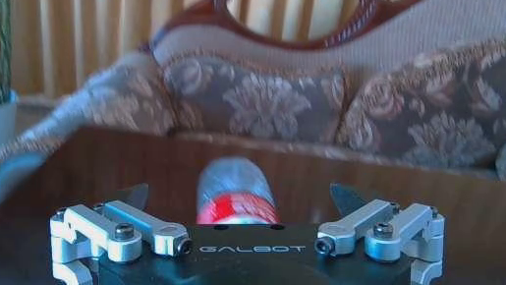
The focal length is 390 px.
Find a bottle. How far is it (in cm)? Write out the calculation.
Position in the image: (233, 189)
Edges: (197, 190), (270, 190)
Size in the image = 270 - 197 = 73 px
Actual size ≈ 6.3 cm
Distance from the camera = focal length · actual size / size in the image = 390 · 6.3 / 73 = 33.7 cm
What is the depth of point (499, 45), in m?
1.315
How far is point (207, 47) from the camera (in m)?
1.515
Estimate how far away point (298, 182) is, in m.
0.431
